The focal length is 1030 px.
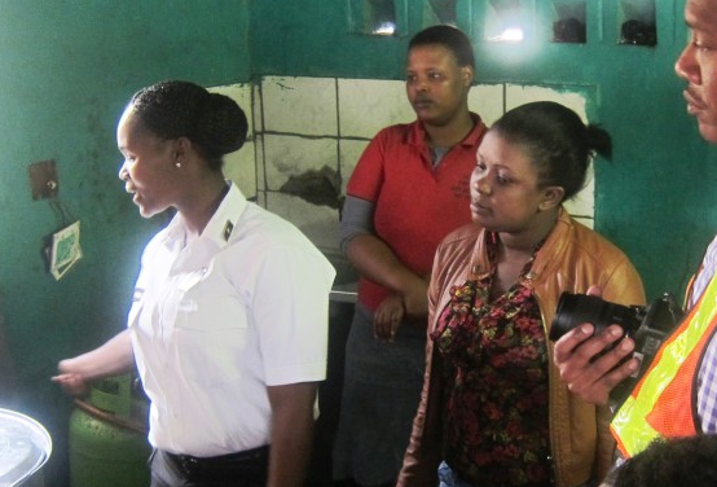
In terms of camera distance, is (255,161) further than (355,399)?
Yes

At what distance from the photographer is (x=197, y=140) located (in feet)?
7.34

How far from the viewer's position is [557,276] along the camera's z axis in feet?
7.02

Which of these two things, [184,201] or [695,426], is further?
[184,201]

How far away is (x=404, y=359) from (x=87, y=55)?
1.36 meters

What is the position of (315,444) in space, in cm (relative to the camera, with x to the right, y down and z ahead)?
(-12, 56, 285)

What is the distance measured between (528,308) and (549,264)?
0.35ft

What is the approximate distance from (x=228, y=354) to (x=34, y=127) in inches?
50.4

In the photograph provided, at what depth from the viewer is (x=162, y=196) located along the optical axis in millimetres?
2247

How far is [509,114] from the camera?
2.27 m

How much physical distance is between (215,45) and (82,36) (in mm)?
654

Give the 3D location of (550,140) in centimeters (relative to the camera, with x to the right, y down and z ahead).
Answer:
(42, -22, 221)

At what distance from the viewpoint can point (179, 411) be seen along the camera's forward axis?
88.0 inches

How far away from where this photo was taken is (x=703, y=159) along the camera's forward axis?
323 cm

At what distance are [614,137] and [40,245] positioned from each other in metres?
1.84

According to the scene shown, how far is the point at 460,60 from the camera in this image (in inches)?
123

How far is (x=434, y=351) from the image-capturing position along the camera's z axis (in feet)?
7.40

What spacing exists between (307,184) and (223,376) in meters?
1.86

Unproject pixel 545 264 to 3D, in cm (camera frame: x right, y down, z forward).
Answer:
(40, 5, 216)

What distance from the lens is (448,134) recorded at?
3159mm

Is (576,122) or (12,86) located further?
(12,86)

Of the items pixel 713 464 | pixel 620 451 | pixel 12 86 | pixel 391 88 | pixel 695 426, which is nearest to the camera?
pixel 713 464

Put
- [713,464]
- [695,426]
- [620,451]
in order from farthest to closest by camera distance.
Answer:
[620,451] > [695,426] > [713,464]
